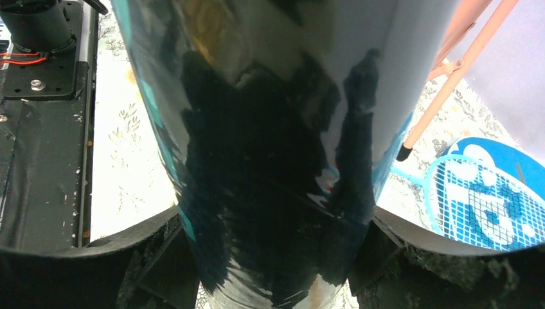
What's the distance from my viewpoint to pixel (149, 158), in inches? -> 13.0 inches
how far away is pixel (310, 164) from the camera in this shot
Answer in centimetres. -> 5.6 centimetres
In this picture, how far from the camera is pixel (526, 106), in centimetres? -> 51.9 centimetres
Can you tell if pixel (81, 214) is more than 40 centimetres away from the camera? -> no
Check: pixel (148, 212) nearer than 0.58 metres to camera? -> yes
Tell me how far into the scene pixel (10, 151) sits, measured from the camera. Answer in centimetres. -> 29.1 centimetres
